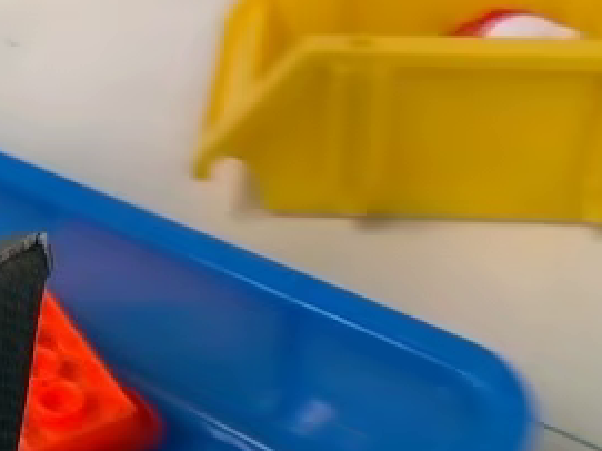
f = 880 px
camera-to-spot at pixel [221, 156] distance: 12.1 in
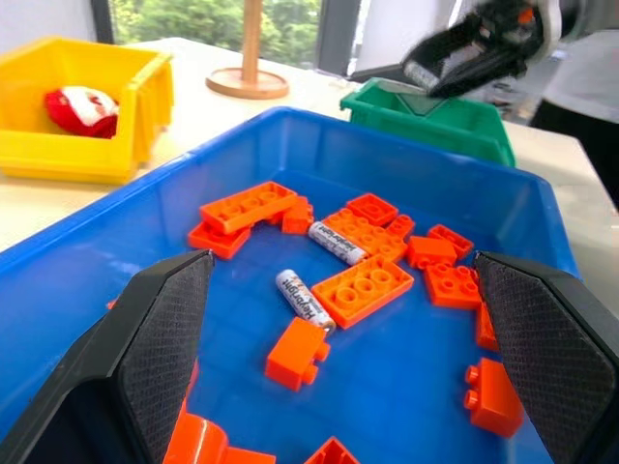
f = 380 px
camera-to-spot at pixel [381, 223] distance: 11.8 in
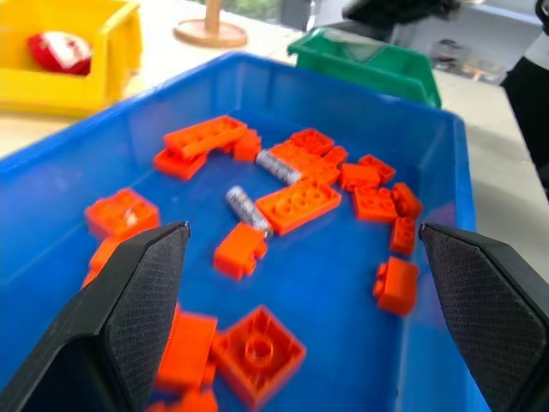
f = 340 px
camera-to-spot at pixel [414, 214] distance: 10.4 in
